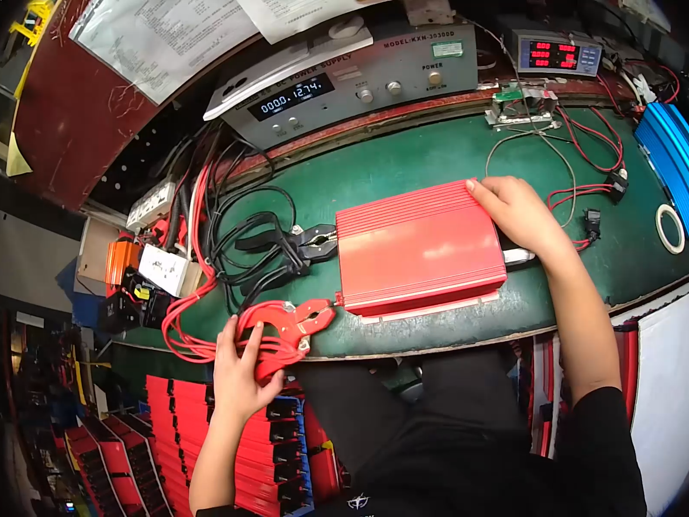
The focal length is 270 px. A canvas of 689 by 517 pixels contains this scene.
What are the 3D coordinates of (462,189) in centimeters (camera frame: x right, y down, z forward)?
(15.2, -9.0, 31.0)

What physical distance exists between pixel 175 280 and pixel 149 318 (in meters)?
0.124

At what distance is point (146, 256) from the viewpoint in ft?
1.868

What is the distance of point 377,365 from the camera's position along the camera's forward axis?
0.893m

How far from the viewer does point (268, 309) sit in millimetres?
419

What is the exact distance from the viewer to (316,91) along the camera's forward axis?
1.175ft

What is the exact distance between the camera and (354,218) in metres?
0.361

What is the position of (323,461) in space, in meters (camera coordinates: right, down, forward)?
(-0.071, 0.699, 0.714)

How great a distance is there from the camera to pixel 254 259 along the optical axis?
50.0 centimetres

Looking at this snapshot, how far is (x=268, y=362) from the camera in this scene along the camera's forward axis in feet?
1.290

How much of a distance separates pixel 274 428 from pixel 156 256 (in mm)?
534

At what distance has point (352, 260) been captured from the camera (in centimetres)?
75.0

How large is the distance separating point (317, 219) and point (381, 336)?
0.742ft

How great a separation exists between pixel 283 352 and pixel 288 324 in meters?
0.044

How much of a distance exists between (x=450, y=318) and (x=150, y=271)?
0.673 metres

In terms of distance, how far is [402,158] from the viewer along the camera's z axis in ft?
1.413

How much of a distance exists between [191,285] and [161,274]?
0.098 m

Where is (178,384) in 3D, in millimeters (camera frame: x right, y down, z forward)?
(-549, 417, 679)
